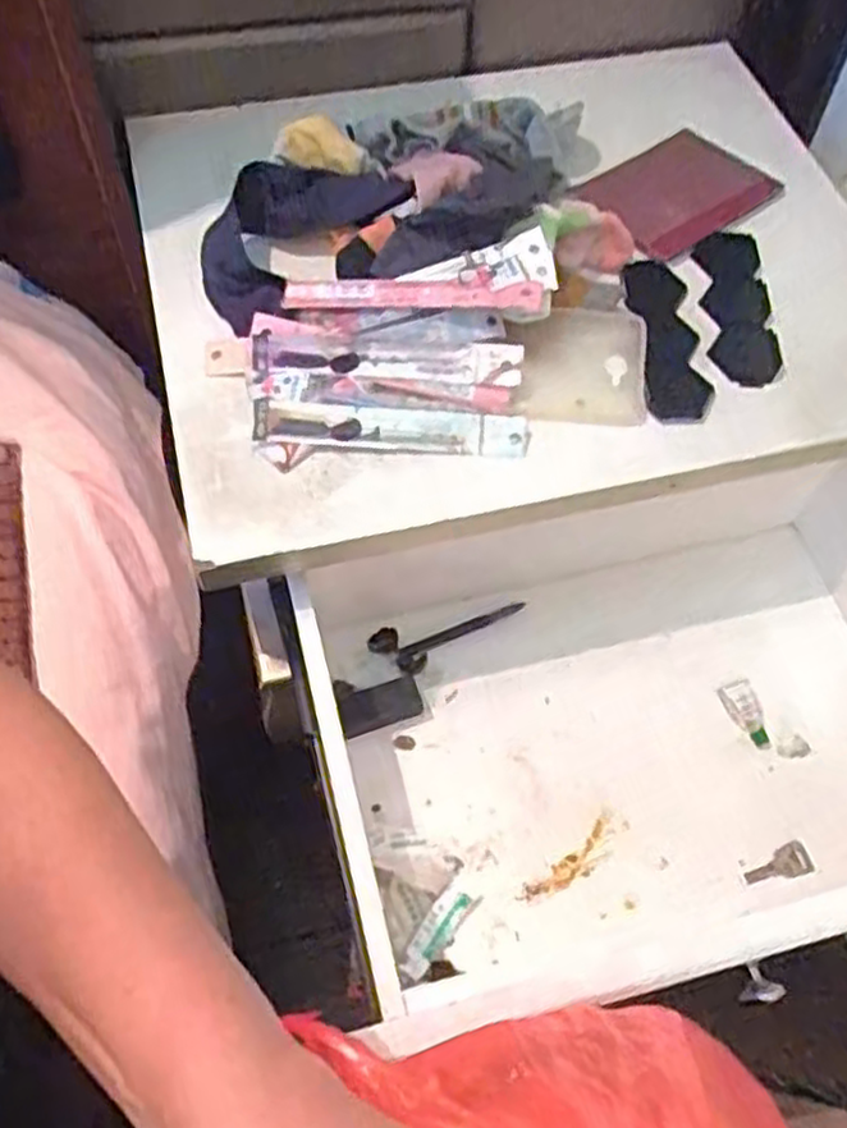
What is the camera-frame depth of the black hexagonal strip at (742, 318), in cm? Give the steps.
Edge pixels: (720, 232), (751, 388)
True size across the view ≈ 11.8 cm
Size in pixels = √((751 - 720)² + (388 - 232)²) = 159 px
Focal length ≈ 900 px
Distance from the camera = focal length × true size / size in pixels = 900 × 11.8 / 159 = 66.8 cm
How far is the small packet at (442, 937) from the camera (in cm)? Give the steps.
Edge pixels: (467, 890), (405, 984)
True size across the view ≈ 7.7 cm
Size in pixels = √((467 - 405)² + (984 - 890)²) = 113 px
Distance from the camera = focal length × true size / size in pixels = 900 × 7.7 / 113 = 61.3 cm
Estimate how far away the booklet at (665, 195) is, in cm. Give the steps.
Edge pixels: (572, 192), (782, 186)
True size across the view ≈ 16.9 cm
Size in pixels = √((782 - 572)² + (192 - 186)²) = 210 px
Distance from the camera = focal length × true size / size in pixels = 900 × 16.9 / 210 = 72.4 cm
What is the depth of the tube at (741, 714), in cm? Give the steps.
Edge pixels: (732, 681), (766, 749)
True size across the view ≈ 5.9 cm
Size in pixels = √((766 - 732)² + (749 - 681)²) = 76 px
Distance from the camera = focal length × true size / size in pixels = 900 × 5.9 / 76 = 69.9 cm
